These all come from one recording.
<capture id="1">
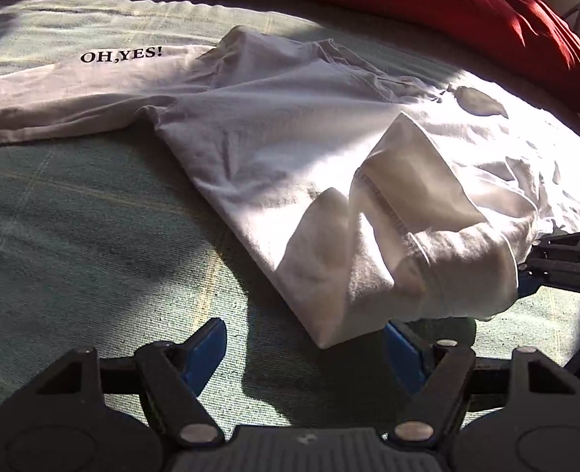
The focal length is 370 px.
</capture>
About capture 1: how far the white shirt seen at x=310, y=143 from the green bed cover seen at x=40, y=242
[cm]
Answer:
23 cm
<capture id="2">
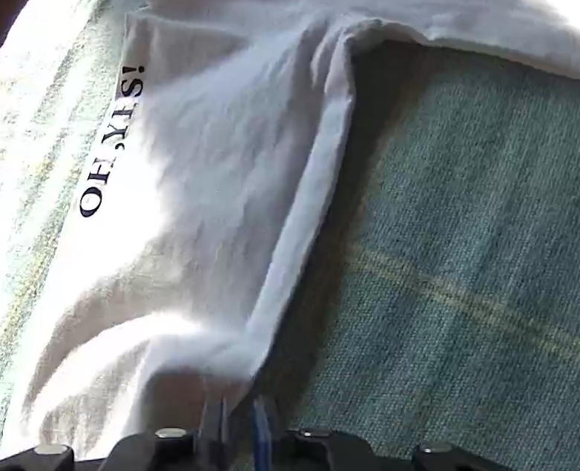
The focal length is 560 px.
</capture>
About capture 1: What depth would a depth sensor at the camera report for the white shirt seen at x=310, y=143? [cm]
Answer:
31 cm
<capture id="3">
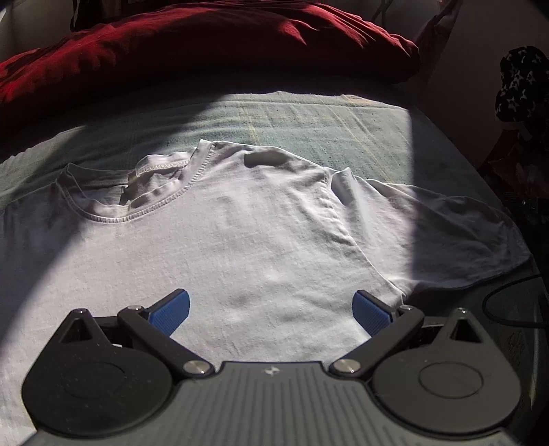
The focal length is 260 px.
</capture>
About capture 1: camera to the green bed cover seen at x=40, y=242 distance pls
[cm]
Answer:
21 cm
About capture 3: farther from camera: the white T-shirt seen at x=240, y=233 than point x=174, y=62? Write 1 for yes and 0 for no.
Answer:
0
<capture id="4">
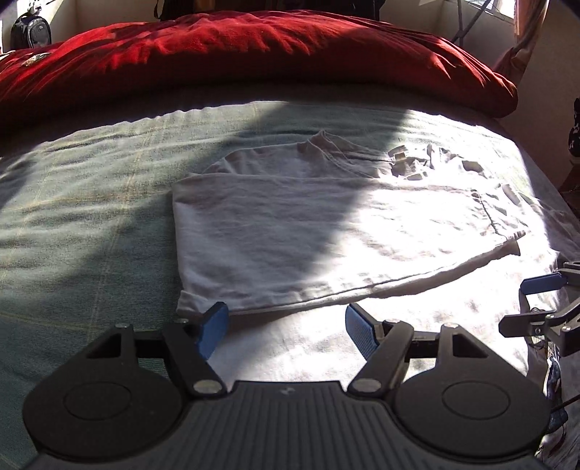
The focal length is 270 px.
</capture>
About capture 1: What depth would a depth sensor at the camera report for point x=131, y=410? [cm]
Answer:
17 cm
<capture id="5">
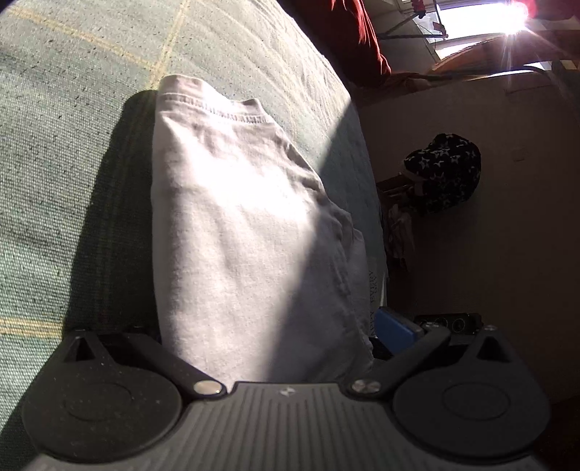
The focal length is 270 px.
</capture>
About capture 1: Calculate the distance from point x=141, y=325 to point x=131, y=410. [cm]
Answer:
5 cm
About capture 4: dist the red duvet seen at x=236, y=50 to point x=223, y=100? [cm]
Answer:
11 cm
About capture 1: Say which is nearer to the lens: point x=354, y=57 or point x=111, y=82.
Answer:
point x=111, y=82
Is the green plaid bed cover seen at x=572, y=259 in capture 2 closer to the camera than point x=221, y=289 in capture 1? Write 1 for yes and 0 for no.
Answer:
1
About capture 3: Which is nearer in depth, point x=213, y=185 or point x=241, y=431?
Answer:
point x=241, y=431
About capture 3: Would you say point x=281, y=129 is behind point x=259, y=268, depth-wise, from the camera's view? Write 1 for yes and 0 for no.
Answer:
1
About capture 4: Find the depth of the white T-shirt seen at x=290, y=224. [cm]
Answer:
23 cm
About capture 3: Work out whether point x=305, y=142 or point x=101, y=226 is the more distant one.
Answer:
point x=305, y=142
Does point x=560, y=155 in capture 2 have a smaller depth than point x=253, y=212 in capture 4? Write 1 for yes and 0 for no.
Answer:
1
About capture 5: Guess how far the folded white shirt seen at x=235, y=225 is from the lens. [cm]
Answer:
14 cm
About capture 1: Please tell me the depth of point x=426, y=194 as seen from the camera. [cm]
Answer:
21 cm
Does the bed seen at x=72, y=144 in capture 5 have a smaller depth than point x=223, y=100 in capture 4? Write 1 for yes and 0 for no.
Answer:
1
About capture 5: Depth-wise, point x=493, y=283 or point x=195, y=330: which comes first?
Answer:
point x=195, y=330
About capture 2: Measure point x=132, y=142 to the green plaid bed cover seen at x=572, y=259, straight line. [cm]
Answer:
19 cm
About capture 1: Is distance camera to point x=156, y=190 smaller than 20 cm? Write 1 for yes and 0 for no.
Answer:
0
